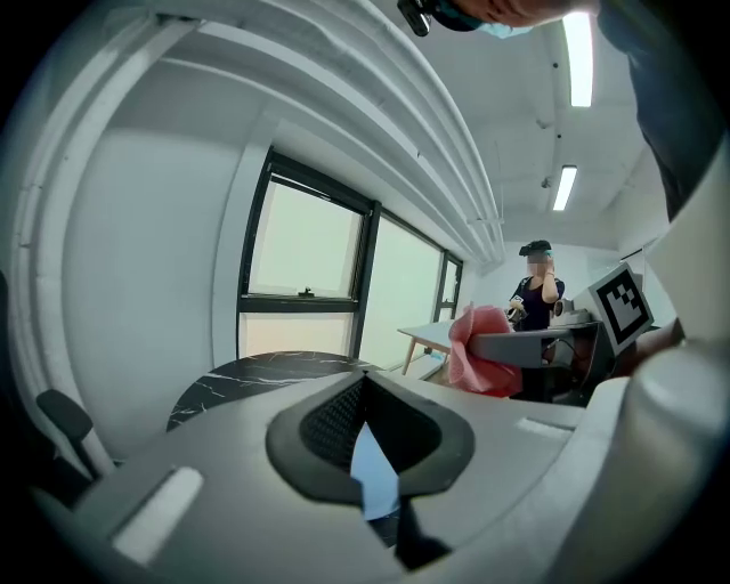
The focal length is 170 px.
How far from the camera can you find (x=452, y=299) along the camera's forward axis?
3.168 meters

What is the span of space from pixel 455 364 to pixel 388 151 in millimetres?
1327

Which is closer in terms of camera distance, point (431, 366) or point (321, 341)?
point (321, 341)

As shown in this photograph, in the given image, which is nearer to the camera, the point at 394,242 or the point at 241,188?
the point at 241,188

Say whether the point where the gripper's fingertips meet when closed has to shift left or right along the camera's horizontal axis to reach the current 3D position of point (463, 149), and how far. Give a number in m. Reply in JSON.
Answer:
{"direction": "right", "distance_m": 0.596}

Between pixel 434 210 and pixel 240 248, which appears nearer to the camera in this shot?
pixel 240 248

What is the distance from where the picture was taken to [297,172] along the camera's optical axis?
0.896 meters

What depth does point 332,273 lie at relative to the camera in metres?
1.291

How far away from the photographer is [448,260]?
9.002ft

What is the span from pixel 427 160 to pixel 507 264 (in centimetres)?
339.3

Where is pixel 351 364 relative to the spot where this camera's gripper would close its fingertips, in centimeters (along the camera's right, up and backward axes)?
(-6.5, -30.0, -64.2)

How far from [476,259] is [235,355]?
367.7 cm

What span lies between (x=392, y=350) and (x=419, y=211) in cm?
151.0

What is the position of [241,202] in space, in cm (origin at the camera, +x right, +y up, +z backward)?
(-46.8, 32.6, -53.4)

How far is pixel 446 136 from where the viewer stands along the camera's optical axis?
0.721m

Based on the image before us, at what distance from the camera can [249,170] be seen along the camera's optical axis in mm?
525

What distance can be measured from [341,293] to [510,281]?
143.87 inches

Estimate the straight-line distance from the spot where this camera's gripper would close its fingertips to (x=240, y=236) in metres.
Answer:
0.699

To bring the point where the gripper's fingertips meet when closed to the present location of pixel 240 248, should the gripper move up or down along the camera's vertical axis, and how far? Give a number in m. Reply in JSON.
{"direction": "up", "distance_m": 0.205}

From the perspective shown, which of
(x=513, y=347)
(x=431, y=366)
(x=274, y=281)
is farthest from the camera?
(x=431, y=366)

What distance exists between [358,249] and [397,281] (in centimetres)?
63.0

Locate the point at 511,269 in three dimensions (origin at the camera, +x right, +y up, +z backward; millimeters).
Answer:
(3142, 387, -3007)

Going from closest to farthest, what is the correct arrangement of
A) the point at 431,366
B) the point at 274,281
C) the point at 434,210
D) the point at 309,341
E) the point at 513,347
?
the point at 513,347
the point at 274,281
the point at 309,341
the point at 434,210
the point at 431,366

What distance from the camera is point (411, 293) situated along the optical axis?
6.717ft

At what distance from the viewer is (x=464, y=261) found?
10.547 feet

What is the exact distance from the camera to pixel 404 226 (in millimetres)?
1722

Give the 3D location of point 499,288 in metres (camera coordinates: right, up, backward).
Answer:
(2.825, -0.003, -3.074)
